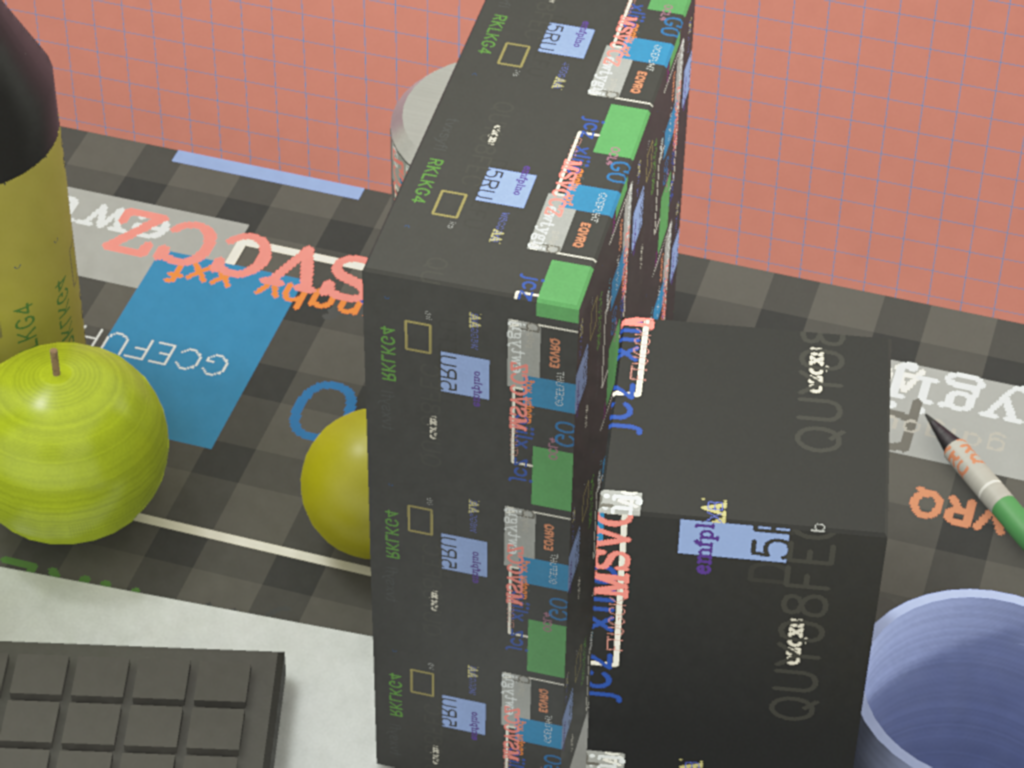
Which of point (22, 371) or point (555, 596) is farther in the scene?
point (22, 371)

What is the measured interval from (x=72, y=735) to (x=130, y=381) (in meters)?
0.124

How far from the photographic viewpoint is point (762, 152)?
1.246 metres

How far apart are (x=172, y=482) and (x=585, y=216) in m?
0.264

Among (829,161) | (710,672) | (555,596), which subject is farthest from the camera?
(829,161)

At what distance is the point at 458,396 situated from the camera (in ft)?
2.499

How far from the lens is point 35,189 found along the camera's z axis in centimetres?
91.1

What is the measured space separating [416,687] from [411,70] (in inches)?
19.14

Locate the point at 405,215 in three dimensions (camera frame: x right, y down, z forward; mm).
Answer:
(-28, -45, 755)

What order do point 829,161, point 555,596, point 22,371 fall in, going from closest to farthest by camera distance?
point 555,596 → point 22,371 → point 829,161

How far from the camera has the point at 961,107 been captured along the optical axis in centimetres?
119.9

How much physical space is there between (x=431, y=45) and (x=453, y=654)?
487 millimetres

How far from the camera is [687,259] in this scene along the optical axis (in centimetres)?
105.8

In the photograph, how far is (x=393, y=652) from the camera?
2.754 feet

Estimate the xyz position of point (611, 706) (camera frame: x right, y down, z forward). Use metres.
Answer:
(0.026, 0.083, 0.731)

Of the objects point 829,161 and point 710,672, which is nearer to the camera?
point 710,672

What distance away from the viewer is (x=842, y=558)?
0.684 metres

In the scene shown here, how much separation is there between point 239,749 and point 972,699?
22.1 centimetres

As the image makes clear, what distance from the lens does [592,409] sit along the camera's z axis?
2.577 feet

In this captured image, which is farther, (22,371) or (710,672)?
(22,371)

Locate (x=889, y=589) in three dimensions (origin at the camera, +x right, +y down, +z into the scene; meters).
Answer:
(0.125, 0.068, 0.937)

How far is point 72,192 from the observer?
1.082 metres

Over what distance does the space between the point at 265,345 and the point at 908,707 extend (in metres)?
0.301
